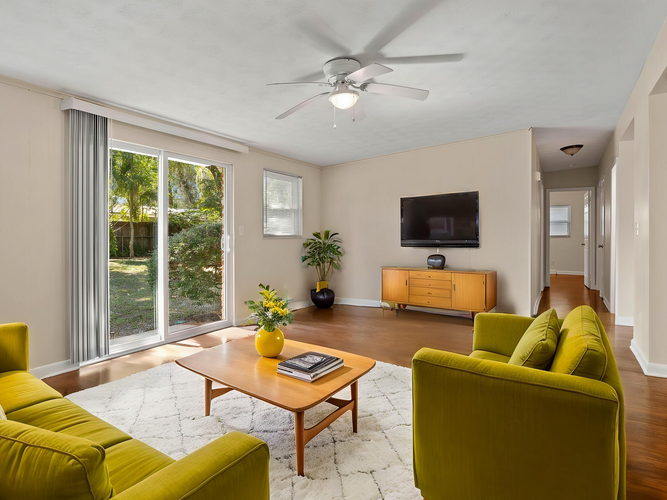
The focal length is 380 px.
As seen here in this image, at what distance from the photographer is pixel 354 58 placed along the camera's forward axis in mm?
2763

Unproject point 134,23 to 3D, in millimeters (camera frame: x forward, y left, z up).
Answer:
(2324, 1236, 1413)

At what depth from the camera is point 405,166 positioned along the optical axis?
19.5ft

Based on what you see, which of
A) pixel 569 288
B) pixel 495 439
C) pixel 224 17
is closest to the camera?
pixel 495 439

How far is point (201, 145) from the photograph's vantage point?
477cm

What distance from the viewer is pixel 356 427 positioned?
233 cm

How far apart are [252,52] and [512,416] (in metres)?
2.71

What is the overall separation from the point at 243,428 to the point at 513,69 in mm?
3312

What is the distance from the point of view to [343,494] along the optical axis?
177cm

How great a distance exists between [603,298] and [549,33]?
5326 mm

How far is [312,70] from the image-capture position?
9.77ft

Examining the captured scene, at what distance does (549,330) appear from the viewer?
1598mm

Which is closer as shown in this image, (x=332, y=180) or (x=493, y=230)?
(x=493, y=230)

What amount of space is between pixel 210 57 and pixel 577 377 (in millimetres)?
2949

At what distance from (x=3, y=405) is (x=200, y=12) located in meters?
2.29

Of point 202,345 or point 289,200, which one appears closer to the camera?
point 202,345

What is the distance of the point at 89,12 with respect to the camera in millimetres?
2213

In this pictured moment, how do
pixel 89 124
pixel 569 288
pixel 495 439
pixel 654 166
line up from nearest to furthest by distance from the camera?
1. pixel 495 439
2. pixel 654 166
3. pixel 89 124
4. pixel 569 288

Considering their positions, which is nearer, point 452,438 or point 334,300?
point 452,438

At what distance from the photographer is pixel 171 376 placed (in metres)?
3.27

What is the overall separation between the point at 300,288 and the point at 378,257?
1423mm

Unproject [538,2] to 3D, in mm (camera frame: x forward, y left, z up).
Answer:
(2115, -1196, 1445)

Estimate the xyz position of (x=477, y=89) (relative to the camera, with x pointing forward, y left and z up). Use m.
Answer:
(3.39, -1.33, 1.49)
